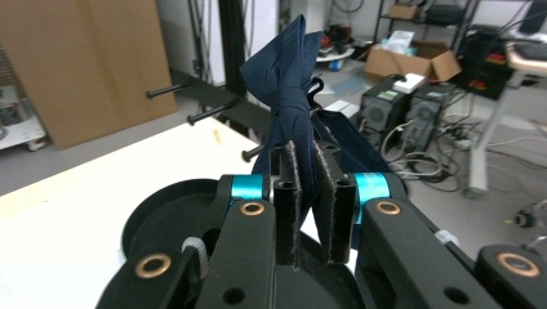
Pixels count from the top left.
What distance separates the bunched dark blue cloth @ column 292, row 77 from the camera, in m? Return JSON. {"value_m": 0.13}
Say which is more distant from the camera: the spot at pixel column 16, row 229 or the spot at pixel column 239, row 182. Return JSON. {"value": "spot at pixel column 16, row 229"}
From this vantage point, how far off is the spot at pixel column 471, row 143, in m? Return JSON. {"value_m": 1.63}
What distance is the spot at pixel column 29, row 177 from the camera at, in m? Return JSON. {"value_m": 1.44}
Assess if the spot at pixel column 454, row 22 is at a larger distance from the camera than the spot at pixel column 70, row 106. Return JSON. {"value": true}
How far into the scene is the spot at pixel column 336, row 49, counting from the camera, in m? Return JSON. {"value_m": 2.93}
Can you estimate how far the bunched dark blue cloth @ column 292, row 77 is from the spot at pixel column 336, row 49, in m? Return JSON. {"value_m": 3.06}
